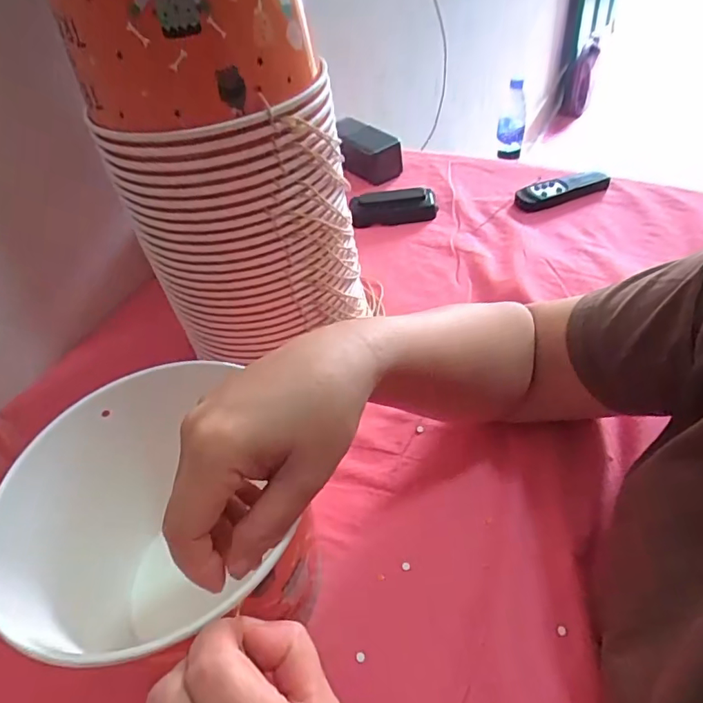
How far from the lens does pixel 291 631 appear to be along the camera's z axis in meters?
0.213

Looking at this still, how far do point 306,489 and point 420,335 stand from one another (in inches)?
4.60

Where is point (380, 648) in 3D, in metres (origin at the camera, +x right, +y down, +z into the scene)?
(0.018, 0.184, 0.313)

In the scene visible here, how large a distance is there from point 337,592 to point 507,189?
1.771ft

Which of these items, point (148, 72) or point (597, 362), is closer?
point (148, 72)

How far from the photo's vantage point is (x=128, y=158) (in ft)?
0.997

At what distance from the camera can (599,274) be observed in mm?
519

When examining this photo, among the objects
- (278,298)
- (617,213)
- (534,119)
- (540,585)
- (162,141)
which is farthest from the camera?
(534,119)

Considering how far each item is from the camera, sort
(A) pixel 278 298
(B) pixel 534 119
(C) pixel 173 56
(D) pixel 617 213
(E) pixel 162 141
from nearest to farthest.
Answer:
1. (C) pixel 173 56
2. (E) pixel 162 141
3. (A) pixel 278 298
4. (D) pixel 617 213
5. (B) pixel 534 119

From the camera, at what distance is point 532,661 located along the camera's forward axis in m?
0.296

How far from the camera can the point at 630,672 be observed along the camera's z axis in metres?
0.251

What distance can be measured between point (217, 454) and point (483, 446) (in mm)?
251

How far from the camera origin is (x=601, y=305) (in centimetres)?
32.6

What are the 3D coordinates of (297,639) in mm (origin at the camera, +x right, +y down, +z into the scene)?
(-23, 121, 212)

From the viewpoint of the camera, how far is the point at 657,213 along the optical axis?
59.1 centimetres

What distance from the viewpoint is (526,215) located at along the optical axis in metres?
0.606

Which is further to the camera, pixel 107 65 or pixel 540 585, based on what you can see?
pixel 540 585

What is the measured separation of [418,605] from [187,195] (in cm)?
29.8

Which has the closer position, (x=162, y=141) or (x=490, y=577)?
(x=162, y=141)

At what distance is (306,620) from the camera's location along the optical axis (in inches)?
12.90

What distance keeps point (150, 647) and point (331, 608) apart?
154 millimetres

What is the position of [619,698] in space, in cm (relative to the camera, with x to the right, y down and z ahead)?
(13.0, 16.8, 24.5)

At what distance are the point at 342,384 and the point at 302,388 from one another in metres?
0.019
